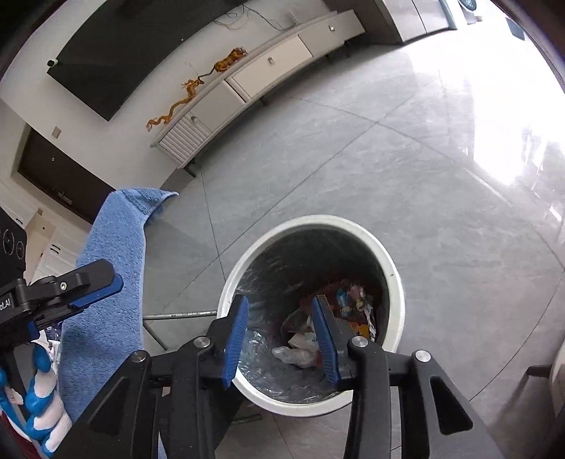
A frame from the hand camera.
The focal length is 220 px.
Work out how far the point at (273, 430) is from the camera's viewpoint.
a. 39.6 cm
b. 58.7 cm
a
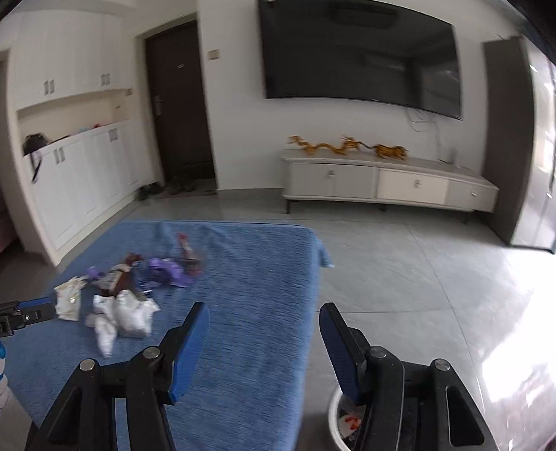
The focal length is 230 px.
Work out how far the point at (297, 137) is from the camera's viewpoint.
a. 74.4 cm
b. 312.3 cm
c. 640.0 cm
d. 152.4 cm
d
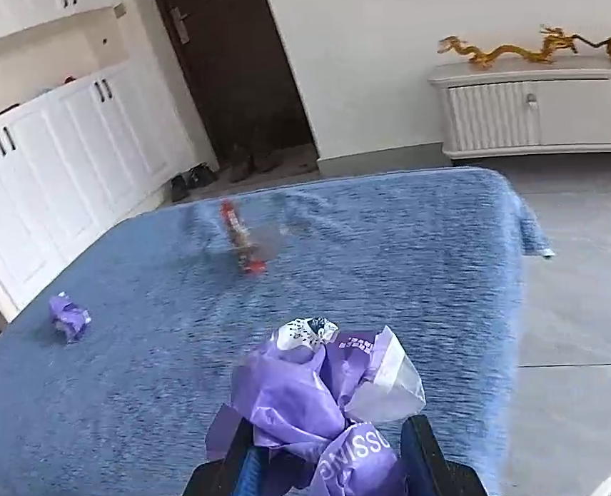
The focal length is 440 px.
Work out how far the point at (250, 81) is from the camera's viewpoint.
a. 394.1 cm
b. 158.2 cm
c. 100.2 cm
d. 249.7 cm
d
